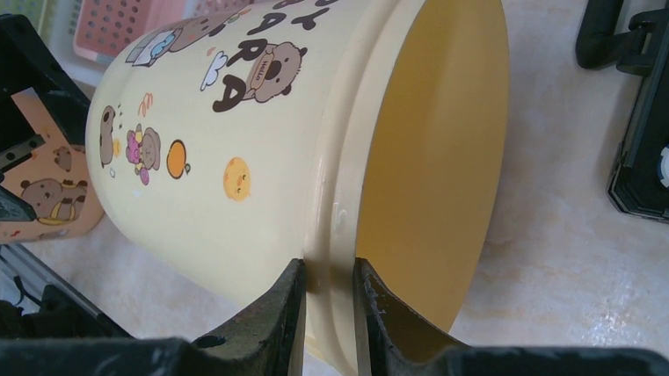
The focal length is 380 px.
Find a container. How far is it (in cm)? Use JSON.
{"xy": [297, 120], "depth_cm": 14.5}
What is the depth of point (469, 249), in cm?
28.2
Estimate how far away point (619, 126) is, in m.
0.286
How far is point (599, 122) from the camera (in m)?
0.292
